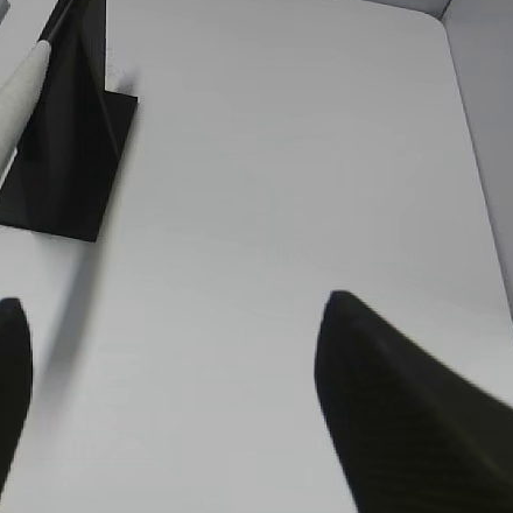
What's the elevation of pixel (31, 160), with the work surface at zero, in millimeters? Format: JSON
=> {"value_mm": 74}
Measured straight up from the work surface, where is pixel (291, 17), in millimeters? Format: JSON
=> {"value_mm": 0}
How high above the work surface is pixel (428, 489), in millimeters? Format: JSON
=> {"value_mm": 266}
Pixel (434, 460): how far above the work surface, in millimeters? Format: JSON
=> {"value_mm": 270}
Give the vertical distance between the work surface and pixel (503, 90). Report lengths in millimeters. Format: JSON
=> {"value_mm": 50}
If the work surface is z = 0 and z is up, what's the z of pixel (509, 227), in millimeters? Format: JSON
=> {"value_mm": 15}
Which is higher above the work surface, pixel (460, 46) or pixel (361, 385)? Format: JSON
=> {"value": "pixel (361, 385)"}
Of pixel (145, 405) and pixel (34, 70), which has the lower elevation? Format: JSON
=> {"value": "pixel (145, 405)"}
